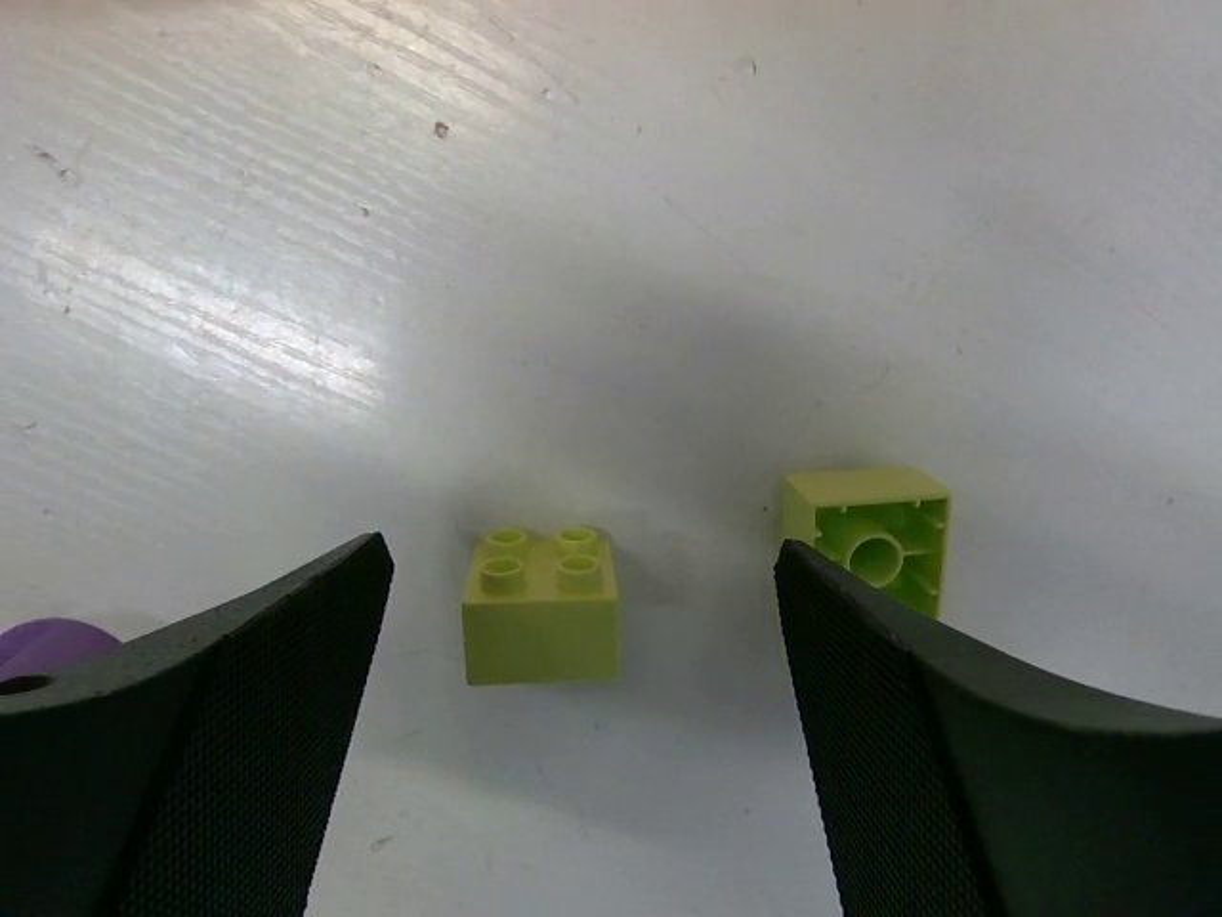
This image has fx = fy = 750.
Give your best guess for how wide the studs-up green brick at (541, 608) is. 3.2cm.
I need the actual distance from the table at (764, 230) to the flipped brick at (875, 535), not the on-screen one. 6.9cm.
